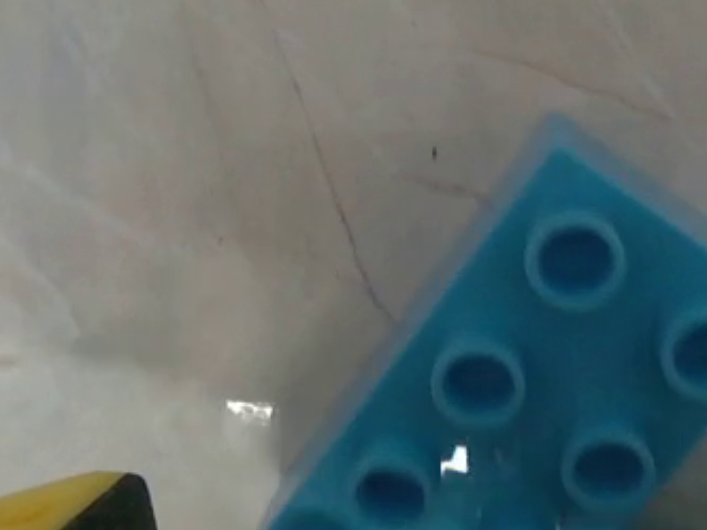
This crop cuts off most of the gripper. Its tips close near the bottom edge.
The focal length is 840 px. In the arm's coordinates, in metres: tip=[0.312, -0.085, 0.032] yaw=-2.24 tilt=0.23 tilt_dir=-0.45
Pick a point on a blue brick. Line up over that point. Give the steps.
Blue brick: pixel (529, 422)
Where the gripper would land: (469, 516)
Gap right in the image ≈ 0.006 m
Gap up in the image ≈ 0.013 m
Image right, in the arm's axes = (cos(yaw), sin(yaw)) = (cos(-2.24), sin(-2.24)) = (-0.620, -0.784)
Image up, in the arm's axes = (-sin(yaw), cos(yaw)) = (0.784, -0.620)
Move = gap right * image right + gap up * image up = 0.006 * (-0.620, -0.784) + 0.013 * (0.784, -0.620) = (0.006, -0.013) m
New position = tip + move = (0.312, -0.085) + (0.006, -0.013) = (0.318, -0.098) m
Length of the move = sqrt(0.006^2 + (-0.013)^2) = 0.014 m
Already lined up (within 0.02 m)? 0.014 < 0.02, so yes
